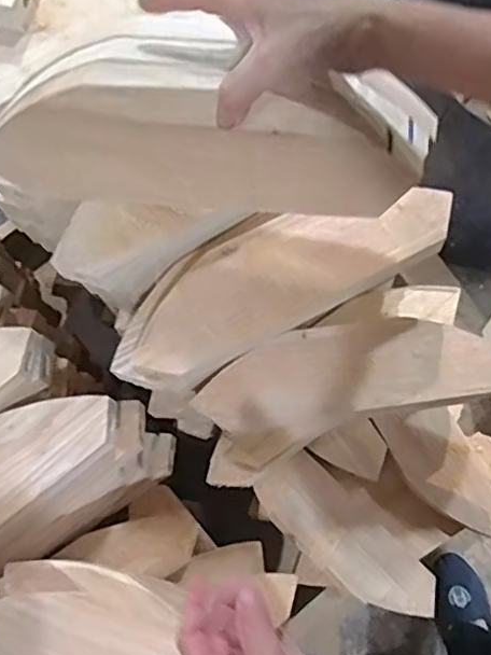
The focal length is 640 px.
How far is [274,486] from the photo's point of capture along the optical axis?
2.580ft

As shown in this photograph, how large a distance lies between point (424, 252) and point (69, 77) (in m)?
0.330

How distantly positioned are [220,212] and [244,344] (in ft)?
0.377

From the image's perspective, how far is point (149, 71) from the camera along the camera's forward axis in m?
0.457

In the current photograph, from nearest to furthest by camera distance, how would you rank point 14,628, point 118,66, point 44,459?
point 118,66, point 14,628, point 44,459

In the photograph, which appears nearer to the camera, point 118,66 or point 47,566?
point 118,66

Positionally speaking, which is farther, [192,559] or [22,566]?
[192,559]

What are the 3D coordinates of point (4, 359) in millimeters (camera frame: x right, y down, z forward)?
(-224, 33, 620)

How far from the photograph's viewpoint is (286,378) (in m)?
0.652

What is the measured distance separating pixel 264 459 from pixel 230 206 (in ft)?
0.974

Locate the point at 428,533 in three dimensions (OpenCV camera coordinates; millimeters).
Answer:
(236, 267, 782)

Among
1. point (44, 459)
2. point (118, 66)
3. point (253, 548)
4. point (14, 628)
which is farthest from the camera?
point (253, 548)

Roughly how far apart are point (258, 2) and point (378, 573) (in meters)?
0.617

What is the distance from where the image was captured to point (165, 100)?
0.451 metres

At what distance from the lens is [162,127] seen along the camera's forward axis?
0.470 m

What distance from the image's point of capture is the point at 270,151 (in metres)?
0.463

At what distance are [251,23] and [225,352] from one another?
26.2 centimetres

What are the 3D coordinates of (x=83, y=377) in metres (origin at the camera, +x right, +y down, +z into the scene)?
(-0.185, 0.062, 0.753)

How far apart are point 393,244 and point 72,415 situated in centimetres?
34.6

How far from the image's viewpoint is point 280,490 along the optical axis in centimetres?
78.5

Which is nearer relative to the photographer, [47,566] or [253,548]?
[47,566]

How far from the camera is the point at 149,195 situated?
1.791 ft

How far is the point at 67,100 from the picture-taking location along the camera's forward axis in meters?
0.468
